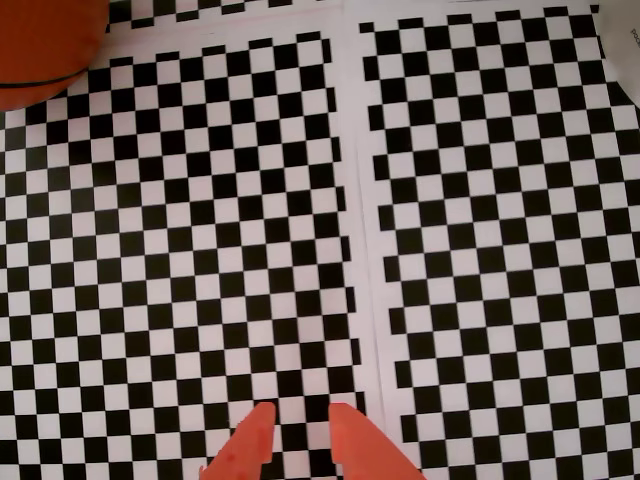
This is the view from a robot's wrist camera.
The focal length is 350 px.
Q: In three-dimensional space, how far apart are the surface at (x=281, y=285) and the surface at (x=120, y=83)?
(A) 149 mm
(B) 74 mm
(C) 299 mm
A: B
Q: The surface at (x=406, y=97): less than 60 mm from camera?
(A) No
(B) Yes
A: A
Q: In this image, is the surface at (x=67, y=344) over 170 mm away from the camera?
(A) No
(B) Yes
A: A
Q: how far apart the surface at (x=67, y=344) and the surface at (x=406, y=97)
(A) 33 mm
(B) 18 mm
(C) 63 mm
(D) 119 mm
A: D
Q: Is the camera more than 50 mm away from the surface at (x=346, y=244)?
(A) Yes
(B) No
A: A
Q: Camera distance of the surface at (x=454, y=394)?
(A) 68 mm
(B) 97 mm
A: B
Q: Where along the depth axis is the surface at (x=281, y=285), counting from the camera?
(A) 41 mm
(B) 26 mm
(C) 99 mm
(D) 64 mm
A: C
